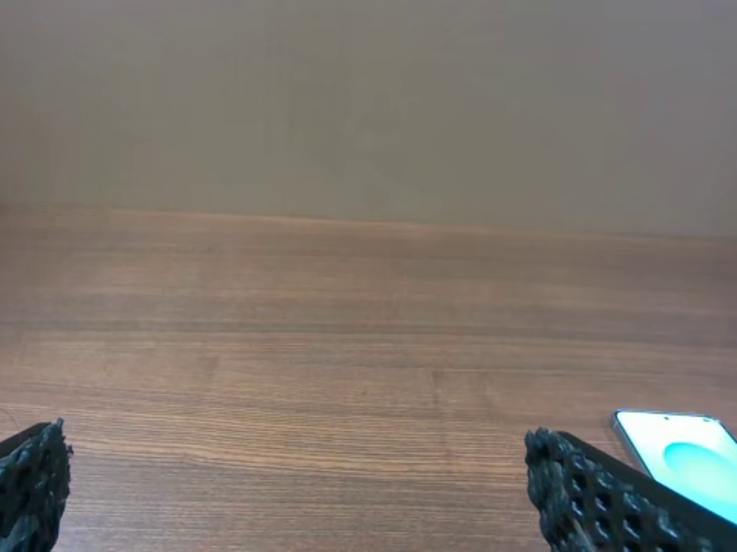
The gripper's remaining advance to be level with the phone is 17cm.
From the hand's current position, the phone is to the right.
